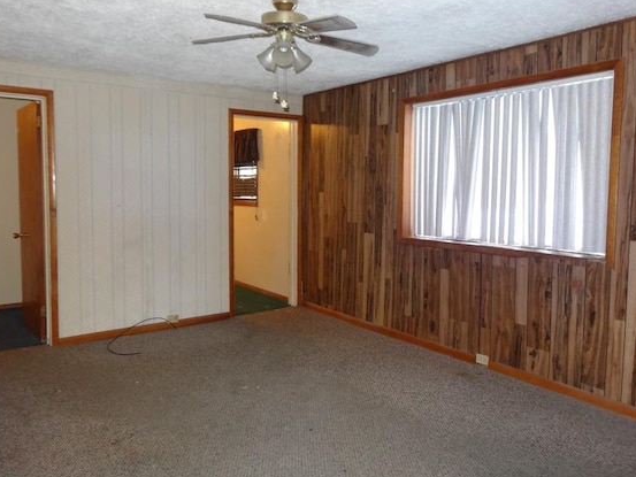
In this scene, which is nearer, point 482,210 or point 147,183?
point 482,210

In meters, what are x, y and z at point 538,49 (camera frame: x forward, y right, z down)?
(3.31, 1.50, -1.28)

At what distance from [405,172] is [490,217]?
2.94 ft

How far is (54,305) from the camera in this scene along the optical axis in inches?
168

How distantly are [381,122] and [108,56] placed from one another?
7.71 ft

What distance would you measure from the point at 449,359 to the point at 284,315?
1.94 metres

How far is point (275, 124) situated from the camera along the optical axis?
5.91 metres

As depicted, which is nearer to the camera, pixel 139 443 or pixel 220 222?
pixel 139 443

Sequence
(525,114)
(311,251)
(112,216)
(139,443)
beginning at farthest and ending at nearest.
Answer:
1. (311,251)
2. (112,216)
3. (525,114)
4. (139,443)

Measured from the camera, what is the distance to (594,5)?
264 centimetres

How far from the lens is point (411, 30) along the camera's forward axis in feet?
10.1

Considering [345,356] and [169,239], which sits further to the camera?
[169,239]

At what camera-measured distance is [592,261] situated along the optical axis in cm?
314

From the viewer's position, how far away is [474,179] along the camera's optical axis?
12.7ft

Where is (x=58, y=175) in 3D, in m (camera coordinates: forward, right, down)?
(4.20, -2.22, -0.54)

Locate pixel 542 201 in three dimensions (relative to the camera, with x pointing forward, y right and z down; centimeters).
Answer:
(345, 158, -26)

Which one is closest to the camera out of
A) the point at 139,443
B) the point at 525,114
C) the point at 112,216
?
the point at 139,443

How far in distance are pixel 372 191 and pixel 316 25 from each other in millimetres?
2515

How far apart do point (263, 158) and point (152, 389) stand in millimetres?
3505

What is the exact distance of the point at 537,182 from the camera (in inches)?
137

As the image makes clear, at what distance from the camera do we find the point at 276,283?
6.14 metres

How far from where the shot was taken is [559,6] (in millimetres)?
2653

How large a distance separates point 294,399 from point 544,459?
1.48m
